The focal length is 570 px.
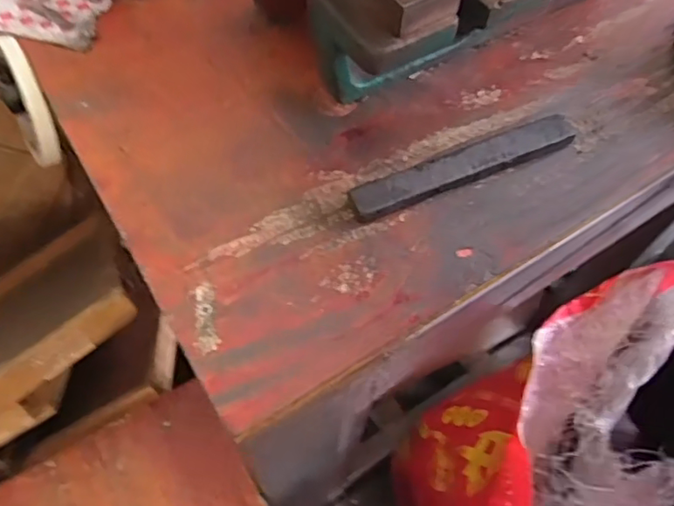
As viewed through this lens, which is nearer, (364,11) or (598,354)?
(364,11)

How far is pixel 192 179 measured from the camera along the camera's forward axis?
0.36 m

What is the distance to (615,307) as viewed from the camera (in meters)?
0.57

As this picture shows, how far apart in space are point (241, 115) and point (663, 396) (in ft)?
1.92

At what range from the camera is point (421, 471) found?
801 mm

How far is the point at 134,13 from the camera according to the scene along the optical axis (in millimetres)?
436

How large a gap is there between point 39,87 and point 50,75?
12 millimetres

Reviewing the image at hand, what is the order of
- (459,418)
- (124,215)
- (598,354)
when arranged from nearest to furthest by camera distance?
(124,215) < (598,354) < (459,418)

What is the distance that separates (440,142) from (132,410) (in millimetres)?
360

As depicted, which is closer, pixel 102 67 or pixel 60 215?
pixel 102 67

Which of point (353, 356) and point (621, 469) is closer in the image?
point (353, 356)

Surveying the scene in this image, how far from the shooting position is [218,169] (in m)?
0.37

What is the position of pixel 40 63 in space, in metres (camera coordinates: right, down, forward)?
(-0.217, -0.139, 0.408)

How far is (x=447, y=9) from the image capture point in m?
0.31

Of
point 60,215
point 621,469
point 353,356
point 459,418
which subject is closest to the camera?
point 353,356

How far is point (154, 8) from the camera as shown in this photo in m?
0.44

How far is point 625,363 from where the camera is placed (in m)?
0.55

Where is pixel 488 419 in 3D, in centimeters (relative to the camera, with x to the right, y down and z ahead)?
(17.6, 19.4, 67.1)

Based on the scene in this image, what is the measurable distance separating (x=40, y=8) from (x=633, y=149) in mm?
444

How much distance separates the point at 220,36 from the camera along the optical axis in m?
0.42

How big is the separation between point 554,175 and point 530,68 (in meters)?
0.09

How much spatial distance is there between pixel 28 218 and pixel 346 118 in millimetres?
576

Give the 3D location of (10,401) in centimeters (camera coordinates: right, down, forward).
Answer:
(-25.2, 11.4, 42.9)
